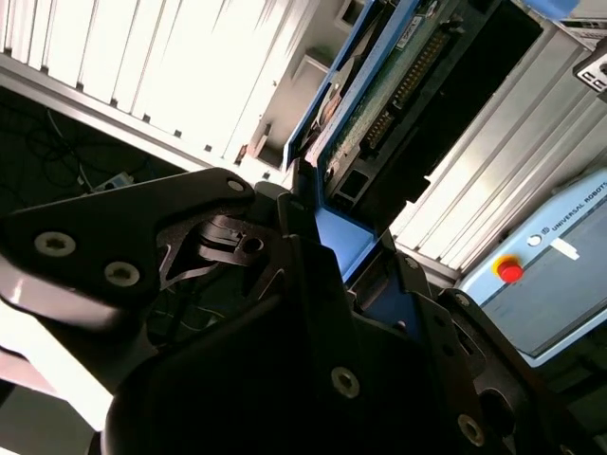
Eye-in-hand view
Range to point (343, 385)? It's about 6.7 centimetres away.
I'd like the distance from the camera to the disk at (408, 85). It's about 11.6 centimetres away.
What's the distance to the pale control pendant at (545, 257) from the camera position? The pale control pendant at (545, 257) sits about 50.4 centimetres away.
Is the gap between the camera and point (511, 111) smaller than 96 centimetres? yes
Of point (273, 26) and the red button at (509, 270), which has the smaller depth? Should be point (273, 26).
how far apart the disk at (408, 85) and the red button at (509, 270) Estimated: 45.9 centimetres.
